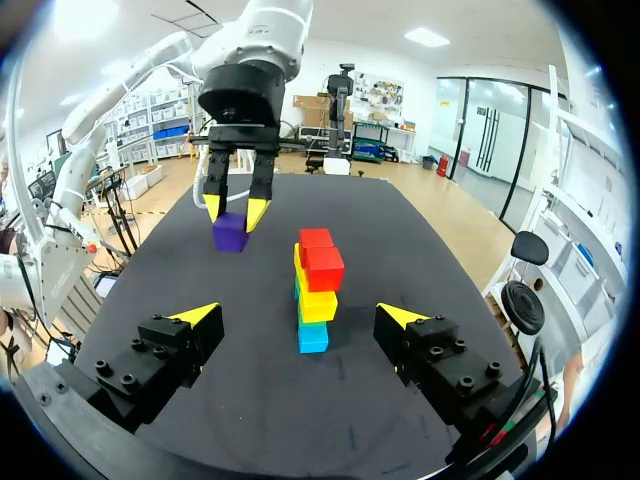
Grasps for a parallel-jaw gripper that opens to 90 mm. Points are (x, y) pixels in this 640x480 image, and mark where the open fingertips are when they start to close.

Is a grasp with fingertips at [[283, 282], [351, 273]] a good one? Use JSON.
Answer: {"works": true}

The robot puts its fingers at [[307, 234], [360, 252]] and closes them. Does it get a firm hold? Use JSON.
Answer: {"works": false, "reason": "misses"}

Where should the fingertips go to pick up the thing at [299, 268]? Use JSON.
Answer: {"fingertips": [[289, 261], [346, 278]]}

